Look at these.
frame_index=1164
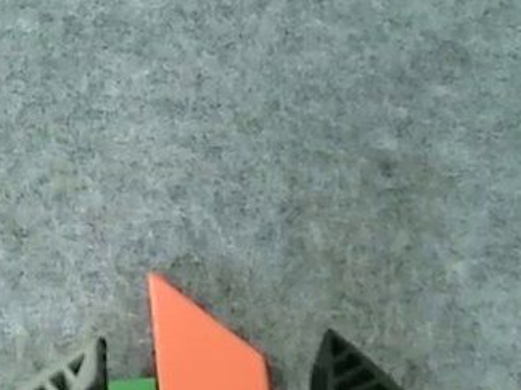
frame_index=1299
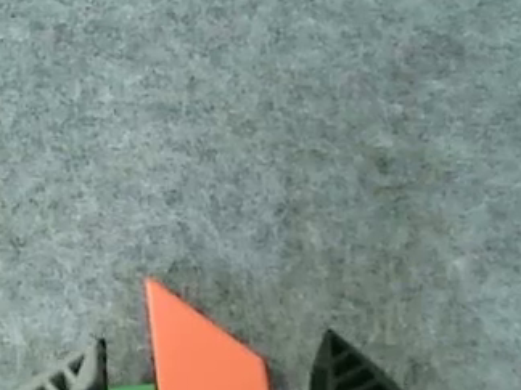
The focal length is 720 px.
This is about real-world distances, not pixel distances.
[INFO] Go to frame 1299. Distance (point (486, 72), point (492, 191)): 1.4 inches
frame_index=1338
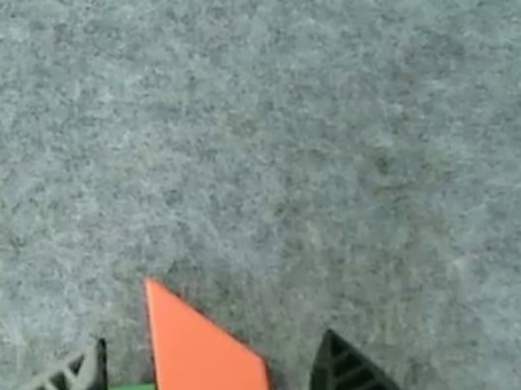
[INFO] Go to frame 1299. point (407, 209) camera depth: 7.7 inches
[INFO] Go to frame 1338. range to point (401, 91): 8.2 inches
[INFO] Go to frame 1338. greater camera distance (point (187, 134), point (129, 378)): point (187, 134)
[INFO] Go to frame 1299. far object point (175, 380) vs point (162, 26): point (162, 26)
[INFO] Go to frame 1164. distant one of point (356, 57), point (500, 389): point (356, 57)
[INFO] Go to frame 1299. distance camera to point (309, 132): 7.9 inches
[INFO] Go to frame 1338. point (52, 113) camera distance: 7.7 inches
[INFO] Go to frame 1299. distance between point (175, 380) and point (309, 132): 3.1 inches
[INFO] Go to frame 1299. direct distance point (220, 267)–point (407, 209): 2.0 inches
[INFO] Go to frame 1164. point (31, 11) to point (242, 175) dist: 3.0 inches
